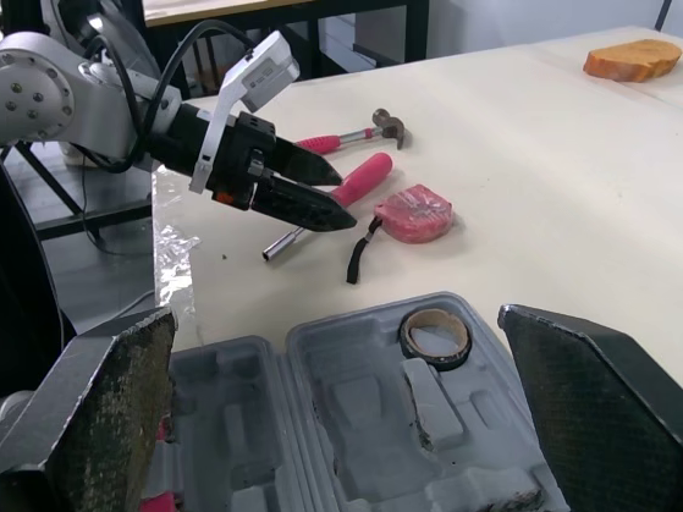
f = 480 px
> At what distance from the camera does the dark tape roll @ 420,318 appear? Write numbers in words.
Thirty-one centimetres
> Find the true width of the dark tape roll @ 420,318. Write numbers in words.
Four centimetres
